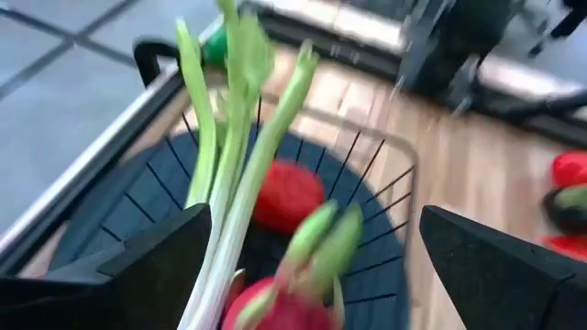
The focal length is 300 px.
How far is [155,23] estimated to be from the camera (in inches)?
75.56

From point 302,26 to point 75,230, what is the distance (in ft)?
1.578

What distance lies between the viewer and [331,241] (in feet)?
0.839

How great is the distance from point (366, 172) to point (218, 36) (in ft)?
1.008

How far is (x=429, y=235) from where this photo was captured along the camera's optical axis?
101mm

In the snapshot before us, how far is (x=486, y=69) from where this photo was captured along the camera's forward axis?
525 millimetres

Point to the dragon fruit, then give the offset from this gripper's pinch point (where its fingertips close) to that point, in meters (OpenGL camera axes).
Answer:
(285, 298), offset (-0.018, -0.082, -0.119)

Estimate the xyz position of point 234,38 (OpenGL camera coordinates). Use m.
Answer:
(-0.052, 0.111, -0.254)

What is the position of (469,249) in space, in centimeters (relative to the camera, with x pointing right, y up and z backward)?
(4.8, -2.3, -8.2)

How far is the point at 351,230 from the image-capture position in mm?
268

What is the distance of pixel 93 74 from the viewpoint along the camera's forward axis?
161.7 cm

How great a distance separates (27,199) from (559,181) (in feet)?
5.516

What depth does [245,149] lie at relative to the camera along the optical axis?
29.0 cm

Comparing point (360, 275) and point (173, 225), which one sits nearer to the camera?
point (173, 225)

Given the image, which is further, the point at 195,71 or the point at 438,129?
the point at 438,129

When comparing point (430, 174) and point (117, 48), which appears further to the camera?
point (117, 48)

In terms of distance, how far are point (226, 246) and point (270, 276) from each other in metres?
0.088

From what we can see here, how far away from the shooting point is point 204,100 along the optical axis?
10.72 inches
